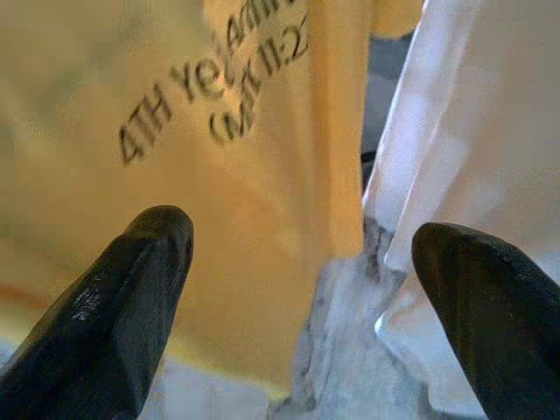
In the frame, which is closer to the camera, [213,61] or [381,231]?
[213,61]

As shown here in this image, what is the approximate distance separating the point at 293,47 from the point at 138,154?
15.0cm

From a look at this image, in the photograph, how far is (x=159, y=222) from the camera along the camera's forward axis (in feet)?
0.286

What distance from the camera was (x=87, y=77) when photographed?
0.491ft

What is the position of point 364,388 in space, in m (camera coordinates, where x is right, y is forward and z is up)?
(0.155, 0.692, -0.342)

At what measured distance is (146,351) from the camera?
0.074m

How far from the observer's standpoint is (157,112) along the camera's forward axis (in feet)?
0.642

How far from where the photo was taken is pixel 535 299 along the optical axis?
6.3 cm

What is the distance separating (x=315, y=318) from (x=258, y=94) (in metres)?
0.613

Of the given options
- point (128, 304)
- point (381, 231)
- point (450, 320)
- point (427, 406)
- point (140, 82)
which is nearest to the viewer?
point (128, 304)

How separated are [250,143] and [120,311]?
0.216 meters

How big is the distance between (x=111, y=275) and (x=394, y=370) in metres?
0.738

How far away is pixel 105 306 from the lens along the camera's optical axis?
2.38 inches

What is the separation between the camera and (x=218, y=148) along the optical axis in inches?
9.62

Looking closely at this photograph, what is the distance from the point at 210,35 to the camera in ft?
0.657

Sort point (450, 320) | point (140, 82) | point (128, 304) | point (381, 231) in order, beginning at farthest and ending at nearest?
point (381, 231) > point (140, 82) > point (450, 320) > point (128, 304)

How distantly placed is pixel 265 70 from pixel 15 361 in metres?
0.238

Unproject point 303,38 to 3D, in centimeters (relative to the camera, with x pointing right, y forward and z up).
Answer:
(1.5, 27.7, 13.6)

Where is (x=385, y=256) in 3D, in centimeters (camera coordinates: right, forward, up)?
(22.4, 79.2, -9.9)

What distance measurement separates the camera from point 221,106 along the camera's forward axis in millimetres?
232

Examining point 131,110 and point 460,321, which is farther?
point 131,110

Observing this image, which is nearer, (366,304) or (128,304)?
(128,304)

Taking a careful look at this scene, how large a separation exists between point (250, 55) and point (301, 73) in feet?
0.214
